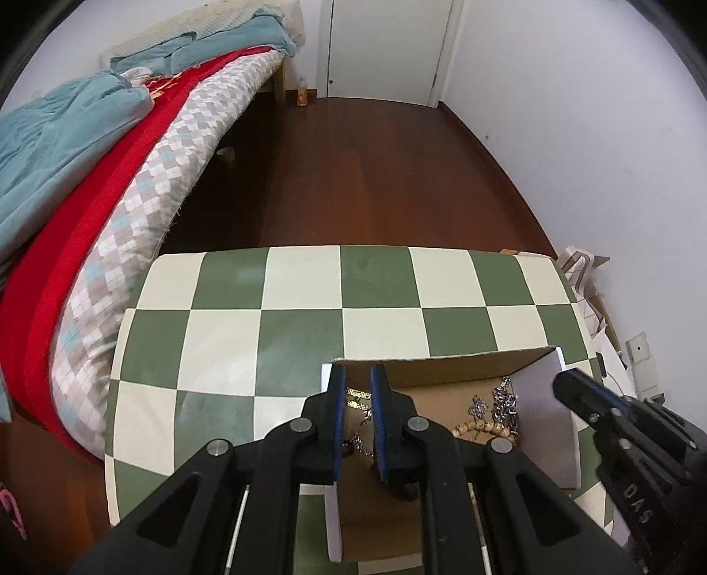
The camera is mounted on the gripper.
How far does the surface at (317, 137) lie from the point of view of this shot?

125.8cm

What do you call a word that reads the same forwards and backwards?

A word that reads the same in both directions is called a palindrome.

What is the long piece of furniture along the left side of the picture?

A bed

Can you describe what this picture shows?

A black gripper reaches over an open cardboard box of jewelry on a checkered table, in a room with a bed, a dark wooden floor and a white door.

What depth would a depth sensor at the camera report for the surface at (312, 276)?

26.8cm

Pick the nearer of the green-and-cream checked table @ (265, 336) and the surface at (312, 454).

the surface at (312, 454)

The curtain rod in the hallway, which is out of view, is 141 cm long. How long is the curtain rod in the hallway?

The curtain rod in the hallway is 141 cm long.

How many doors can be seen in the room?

One

